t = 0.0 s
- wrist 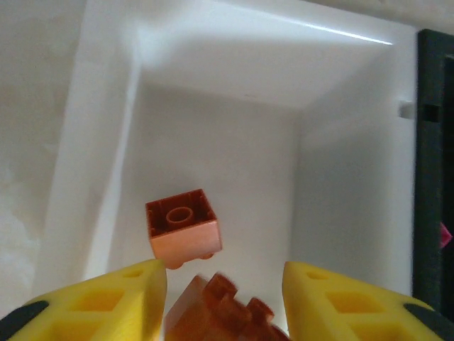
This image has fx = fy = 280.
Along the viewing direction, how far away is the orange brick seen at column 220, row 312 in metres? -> 0.078 m
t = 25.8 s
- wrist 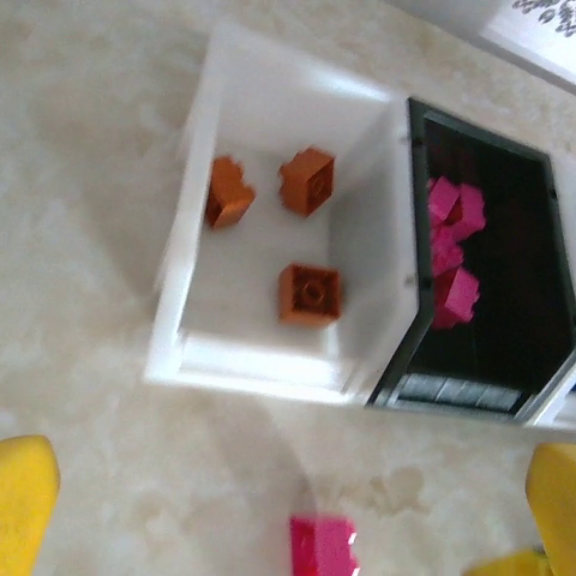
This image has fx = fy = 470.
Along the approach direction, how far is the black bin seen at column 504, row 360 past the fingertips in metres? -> 0.197 m
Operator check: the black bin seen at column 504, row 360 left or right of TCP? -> Right
